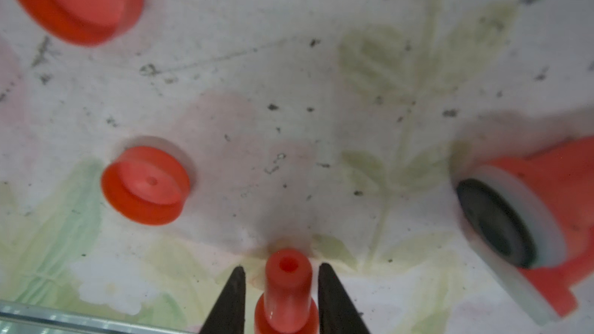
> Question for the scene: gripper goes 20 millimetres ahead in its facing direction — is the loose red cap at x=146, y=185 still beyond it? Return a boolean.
False
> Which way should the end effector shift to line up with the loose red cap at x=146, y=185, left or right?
left
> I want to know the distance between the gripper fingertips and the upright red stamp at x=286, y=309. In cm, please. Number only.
1.0
